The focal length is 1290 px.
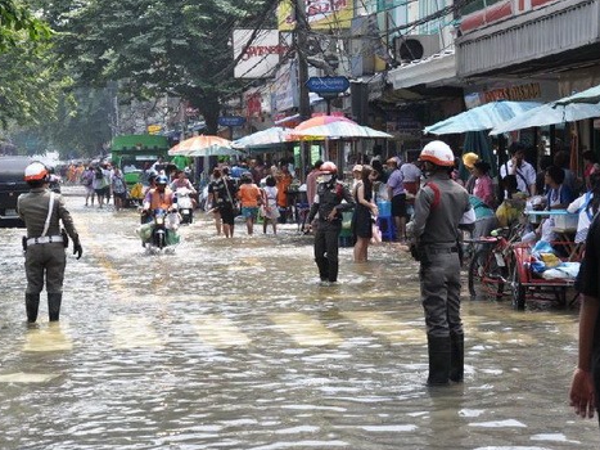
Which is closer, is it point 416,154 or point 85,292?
point 85,292

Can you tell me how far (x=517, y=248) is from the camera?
14250 mm

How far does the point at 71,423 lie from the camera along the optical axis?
8.11 m

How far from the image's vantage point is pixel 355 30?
3466 centimetres

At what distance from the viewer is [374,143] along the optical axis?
3860 cm

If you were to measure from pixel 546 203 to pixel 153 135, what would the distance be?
142 ft

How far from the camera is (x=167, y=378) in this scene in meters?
9.86

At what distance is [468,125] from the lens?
20066 mm

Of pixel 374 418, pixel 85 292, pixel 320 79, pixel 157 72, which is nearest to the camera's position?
pixel 374 418

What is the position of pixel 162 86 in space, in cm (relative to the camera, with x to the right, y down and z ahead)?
(-528, -531, 4931)

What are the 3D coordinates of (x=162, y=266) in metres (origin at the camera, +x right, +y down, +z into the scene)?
(-2.24, 0.68, 20.95)

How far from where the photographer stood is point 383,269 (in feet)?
65.0

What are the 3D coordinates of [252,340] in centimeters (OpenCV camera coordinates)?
(-45, 108, 1212)

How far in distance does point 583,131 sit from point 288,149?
23.2m

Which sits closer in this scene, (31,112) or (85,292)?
(85,292)

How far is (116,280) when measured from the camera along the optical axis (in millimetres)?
18556

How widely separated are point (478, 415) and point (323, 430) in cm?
110

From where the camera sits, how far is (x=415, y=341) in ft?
38.9

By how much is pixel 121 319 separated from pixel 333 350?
3.49 m

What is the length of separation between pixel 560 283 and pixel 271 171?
68.2 ft

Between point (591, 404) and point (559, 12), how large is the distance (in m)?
16.0

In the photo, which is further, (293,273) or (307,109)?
(307,109)

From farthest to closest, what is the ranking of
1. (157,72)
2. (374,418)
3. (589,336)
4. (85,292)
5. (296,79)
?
(157,72), (296,79), (85,292), (374,418), (589,336)
